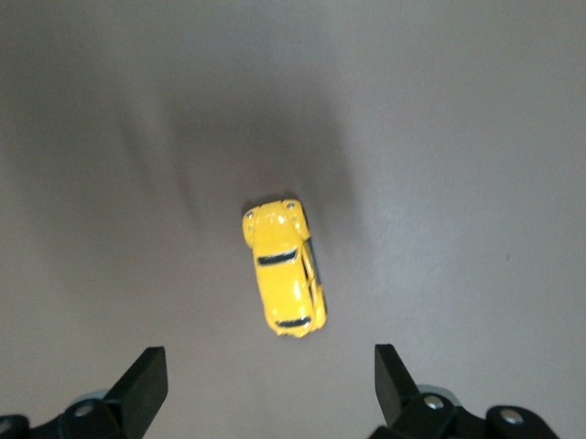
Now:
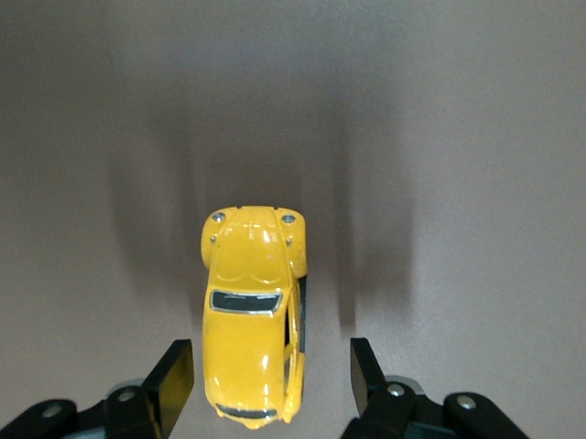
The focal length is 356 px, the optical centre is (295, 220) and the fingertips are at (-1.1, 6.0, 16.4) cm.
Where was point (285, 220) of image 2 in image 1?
[289, 207]
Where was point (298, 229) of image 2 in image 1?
[298, 210]
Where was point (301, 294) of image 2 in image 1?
[310, 248]
